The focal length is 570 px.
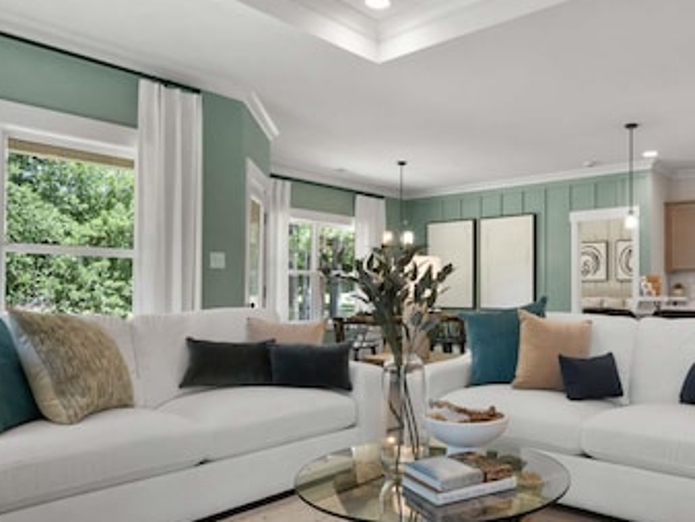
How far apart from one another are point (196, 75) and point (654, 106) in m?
3.81

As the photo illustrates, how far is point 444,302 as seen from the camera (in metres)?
9.31

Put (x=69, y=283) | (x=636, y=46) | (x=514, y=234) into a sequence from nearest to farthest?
1. (x=636, y=46)
2. (x=69, y=283)
3. (x=514, y=234)

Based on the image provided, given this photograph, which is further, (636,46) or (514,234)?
(514,234)

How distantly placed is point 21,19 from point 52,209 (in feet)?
3.79

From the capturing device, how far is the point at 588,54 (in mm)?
3828

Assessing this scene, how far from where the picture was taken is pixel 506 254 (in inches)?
324

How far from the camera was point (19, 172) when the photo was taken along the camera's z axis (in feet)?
13.8

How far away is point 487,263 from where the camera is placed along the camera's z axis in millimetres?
8458

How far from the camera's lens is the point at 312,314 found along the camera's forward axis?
333 inches

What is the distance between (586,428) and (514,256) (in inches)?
231

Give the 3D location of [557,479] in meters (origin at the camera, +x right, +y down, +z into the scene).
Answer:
(0.68, 0.71, 1.71)

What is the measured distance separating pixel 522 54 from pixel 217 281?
2.97 m

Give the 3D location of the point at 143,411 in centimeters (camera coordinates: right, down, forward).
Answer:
(-91, 71, 280)

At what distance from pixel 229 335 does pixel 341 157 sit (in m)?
4.18

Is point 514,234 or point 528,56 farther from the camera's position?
point 514,234

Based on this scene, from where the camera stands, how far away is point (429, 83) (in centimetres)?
457

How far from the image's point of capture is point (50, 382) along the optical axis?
263 centimetres

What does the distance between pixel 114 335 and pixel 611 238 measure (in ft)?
20.5

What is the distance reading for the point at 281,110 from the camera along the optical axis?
18.3 feet

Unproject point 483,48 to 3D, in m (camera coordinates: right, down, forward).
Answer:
(0.93, -1.40, 3.83)

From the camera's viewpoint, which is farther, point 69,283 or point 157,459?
point 69,283

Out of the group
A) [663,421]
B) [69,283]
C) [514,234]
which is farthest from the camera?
[514,234]
